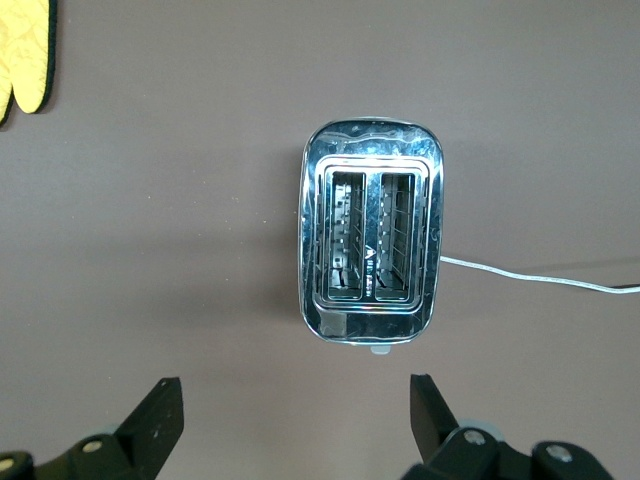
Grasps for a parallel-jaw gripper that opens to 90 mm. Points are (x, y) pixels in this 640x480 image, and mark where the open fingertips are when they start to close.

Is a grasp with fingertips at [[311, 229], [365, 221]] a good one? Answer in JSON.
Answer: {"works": false, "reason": "too_narrow"}

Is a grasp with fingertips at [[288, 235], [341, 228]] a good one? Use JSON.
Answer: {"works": true}

